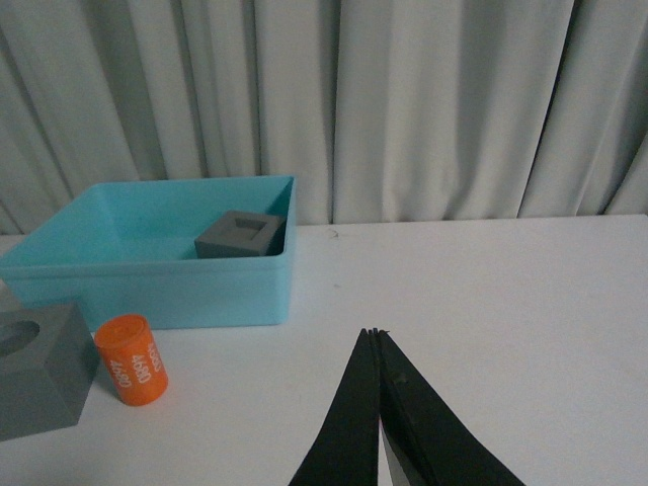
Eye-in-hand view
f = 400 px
foreground pick, the spot at pixel x=57, y=97 vs the spot at pixel x=453, y=214	the spot at pixel x=57, y=97
foreground pick, the spot at pixel x=465, y=158 vs the spot at pixel x=478, y=338	the spot at pixel x=478, y=338
foreground pick, the spot at pixel x=278, y=142 vs the spot at pixel x=47, y=292	the spot at pixel x=47, y=292
lens-to-spot at pixel x=356, y=265 distance	59 cm
est. distance the spot at pixel x=478, y=338 to the spot at pixel x=465, y=158	31 cm
estimated 3D distance, the spot at pixel x=356, y=265 to the spot at pixel x=57, y=97	48 cm
